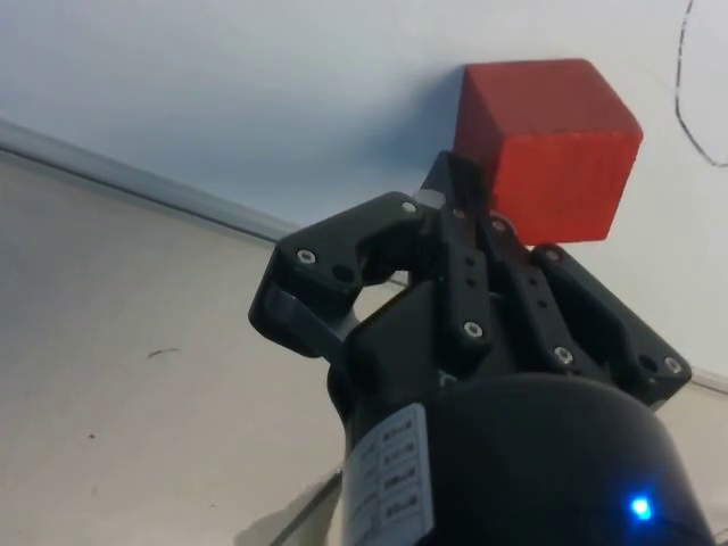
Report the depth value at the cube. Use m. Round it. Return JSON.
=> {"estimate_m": 0.22}
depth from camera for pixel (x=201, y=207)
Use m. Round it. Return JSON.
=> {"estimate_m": 0.30}
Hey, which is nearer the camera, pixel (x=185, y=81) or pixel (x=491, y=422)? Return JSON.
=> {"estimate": "pixel (x=491, y=422)"}
